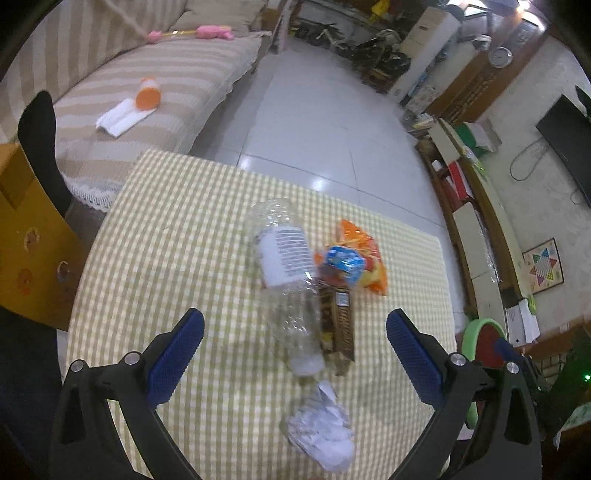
What's the range from the camera to the checked counter at x=177, y=236 (mm)? Leave out the unit.
Answer: 221
Compared with point x=289, y=308, is point x=293, y=136 closer to the camera? Answer yes or no.
Answer: No
Along the viewing direction, how far away is point x=463, y=195 (mm)? Leave out the unit.
Answer: 1161
